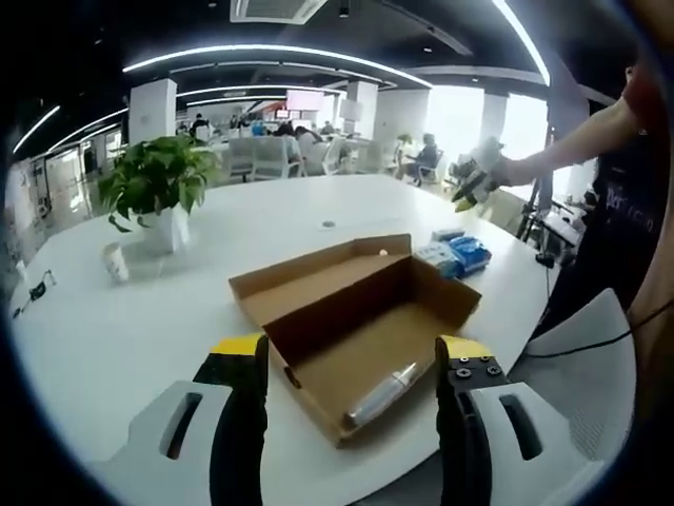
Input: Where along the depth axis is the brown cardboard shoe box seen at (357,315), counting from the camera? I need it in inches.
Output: about 13.7in
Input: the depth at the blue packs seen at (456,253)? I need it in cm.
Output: about 48.8cm
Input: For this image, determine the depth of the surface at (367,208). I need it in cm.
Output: about 83.3cm
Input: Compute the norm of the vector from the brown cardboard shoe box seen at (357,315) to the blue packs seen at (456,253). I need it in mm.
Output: about 296mm
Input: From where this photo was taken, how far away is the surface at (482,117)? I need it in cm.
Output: about 370.5cm
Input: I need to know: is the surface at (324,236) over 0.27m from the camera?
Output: yes
